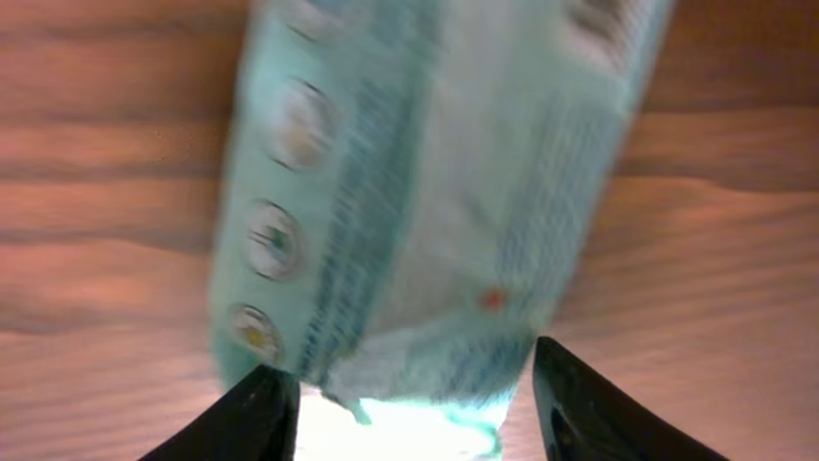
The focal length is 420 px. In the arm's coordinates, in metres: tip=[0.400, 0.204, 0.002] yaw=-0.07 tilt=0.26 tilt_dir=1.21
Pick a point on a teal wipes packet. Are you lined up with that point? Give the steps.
Teal wipes packet: at (437, 110)
Where the gripper would land: (404, 381)
Gap right in the image: about 0.006 m
Gap up in the image: about 0.060 m
Image right, in the arm's axes = (cos(yaw), sin(yaw)) = (cos(-0.07), sin(-0.07)) = (0.998, -0.070)
Image up, in the arm's axes = (-sin(yaw), cos(yaw)) = (0.070, 0.998)
Move = gap right * image right + gap up * image up = 0.006 * (0.998, -0.070) + 0.060 * (0.070, 0.998) = (0.010, 0.059) m
New position = tip + move = (0.400, 0.204) + (0.010, 0.059) = (0.410, 0.263) m
Distance to move = sqrt(0.010^2 + 0.059^2) = 0.060 m
Lined up (within 0.02 m)? 0.060 >= 0.02, so no
